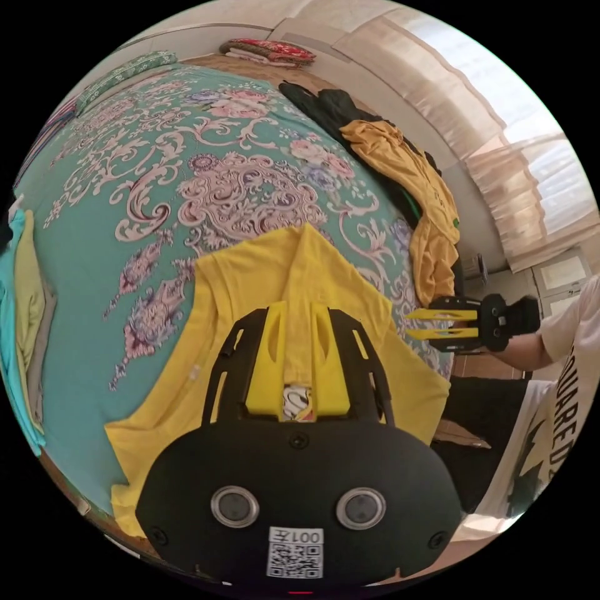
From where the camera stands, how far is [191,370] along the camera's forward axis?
168 millimetres

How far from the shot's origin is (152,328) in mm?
161

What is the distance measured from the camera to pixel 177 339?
171mm

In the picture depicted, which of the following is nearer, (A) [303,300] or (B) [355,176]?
(A) [303,300]

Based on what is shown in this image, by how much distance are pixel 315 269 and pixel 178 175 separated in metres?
0.277

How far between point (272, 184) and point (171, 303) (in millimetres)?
245

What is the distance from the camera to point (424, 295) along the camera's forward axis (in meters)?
0.369

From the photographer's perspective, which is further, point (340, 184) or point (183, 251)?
point (340, 184)

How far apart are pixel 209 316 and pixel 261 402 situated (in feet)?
0.517

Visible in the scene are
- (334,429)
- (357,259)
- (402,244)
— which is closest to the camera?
(334,429)

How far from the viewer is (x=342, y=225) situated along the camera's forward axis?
1.003 ft

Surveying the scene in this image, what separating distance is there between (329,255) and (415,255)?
0.272 metres

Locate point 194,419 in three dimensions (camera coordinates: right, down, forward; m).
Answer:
(-0.128, 0.132, 0.156)

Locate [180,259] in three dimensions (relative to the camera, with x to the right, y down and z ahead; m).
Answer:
(-0.155, -0.058, 0.186)

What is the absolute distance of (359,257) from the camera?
30.7 centimetres

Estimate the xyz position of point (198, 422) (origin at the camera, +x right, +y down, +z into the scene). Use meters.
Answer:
(-0.124, 0.138, 0.157)

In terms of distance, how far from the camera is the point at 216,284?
0.193m

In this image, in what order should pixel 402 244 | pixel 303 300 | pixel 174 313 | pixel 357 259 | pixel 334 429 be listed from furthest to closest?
pixel 402 244 > pixel 357 259 > pixel 303 300 > pixel 174 313 > pixel 334 429

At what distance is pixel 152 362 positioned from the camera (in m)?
0.153

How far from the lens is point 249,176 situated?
0.243 metres

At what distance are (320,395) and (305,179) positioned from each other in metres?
0.364

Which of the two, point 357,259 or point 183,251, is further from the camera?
point 357,259

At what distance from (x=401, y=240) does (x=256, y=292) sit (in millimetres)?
390
